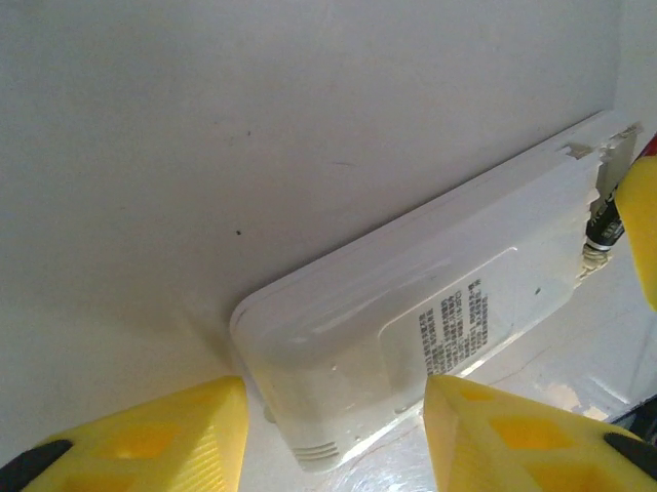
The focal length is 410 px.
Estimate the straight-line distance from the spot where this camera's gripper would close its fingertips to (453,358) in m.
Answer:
0.033

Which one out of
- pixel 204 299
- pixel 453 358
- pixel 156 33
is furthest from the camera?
pixel 453 358

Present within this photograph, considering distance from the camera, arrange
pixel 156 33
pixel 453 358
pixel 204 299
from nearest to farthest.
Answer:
pixel 156 33
pixel 204 299
pixel 453 358

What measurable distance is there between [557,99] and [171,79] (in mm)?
99

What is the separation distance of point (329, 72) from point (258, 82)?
1.4 cm

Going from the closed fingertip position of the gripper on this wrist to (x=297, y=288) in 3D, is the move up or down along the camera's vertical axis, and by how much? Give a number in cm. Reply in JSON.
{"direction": "up", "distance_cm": 2.6}

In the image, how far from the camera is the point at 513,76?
98mm

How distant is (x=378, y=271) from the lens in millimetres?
86

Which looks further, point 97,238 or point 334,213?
point 334,213

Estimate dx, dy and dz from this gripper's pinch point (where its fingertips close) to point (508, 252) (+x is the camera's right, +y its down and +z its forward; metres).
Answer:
(0.042, -0.033, 0.004)

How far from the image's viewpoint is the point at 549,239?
0.339 feet

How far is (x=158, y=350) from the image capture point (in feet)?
0.272

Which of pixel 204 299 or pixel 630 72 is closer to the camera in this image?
pixel 204 299

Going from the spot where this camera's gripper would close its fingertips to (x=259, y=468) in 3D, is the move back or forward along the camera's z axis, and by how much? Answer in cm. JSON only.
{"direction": "forward", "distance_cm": 2.1}

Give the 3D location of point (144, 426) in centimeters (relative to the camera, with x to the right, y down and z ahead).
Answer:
(-3.3, 3.2, 7.1)

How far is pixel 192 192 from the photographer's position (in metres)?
0.073

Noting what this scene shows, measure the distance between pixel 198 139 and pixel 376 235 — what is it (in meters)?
0.044

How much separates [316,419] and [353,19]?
0.263 feet

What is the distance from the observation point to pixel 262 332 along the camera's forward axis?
0.076m

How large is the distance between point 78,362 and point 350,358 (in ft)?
0.173

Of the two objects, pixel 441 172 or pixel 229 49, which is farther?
pixel 441 172

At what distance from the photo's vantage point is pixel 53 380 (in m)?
0.075

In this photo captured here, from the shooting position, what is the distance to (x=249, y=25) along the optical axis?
0.217 feet

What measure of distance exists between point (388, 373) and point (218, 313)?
0.041m

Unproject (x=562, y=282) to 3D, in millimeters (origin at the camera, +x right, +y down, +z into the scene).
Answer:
(67, 11, 115)

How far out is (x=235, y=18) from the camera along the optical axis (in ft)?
0.213

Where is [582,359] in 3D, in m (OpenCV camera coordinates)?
(0.122, 0.055, 0.193)
